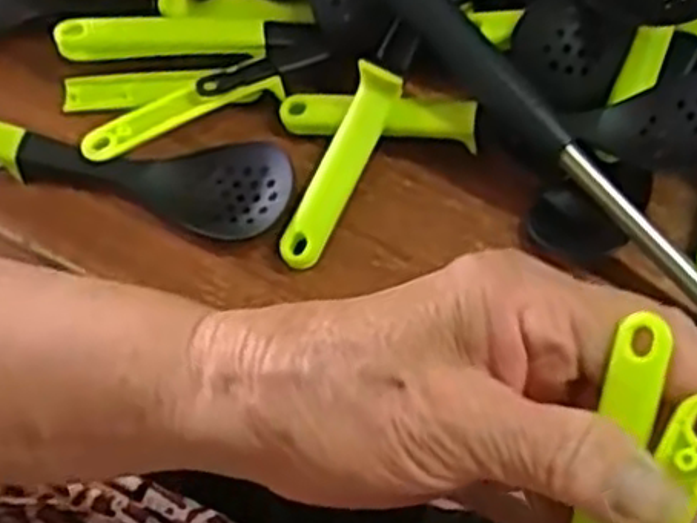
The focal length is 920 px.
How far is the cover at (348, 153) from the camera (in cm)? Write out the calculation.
Edge pixels: (385, 69), (295, 269)
Real size ≈ 8.1 cm
Size in pixels = sqrt((385 - 295)^2 + (269 - 69)^2) = 219 px
Depth = focal length * real size / size in pixels = 920 * 8.1 / 219 = 34.0 cm
